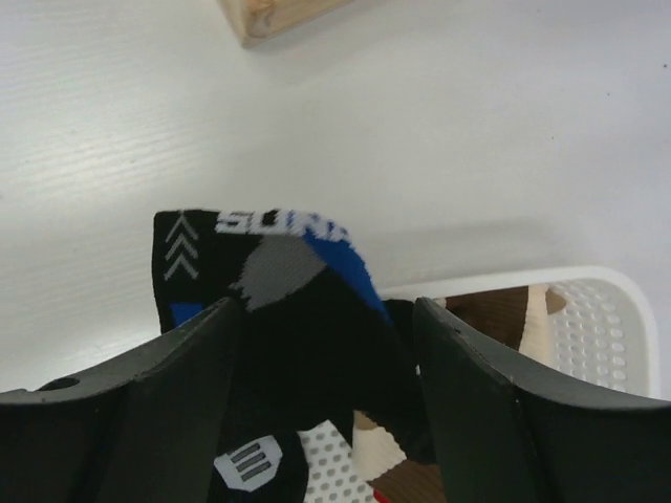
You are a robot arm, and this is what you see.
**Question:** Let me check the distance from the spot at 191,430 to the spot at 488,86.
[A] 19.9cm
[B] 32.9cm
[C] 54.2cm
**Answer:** B

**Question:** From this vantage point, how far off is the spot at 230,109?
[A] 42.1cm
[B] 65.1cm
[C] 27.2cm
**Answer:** C

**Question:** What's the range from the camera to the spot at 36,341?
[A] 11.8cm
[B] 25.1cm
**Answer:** B

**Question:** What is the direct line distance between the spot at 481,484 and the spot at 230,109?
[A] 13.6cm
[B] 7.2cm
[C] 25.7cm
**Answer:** C

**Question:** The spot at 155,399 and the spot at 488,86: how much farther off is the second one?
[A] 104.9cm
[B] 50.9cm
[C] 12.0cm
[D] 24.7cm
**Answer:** D

